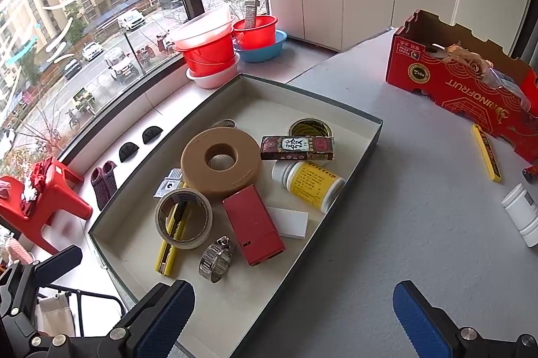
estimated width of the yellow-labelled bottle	3.1 centimeters.
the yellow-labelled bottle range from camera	20.1 centimeters.
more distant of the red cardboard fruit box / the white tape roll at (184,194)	The red cardboard fruit box.
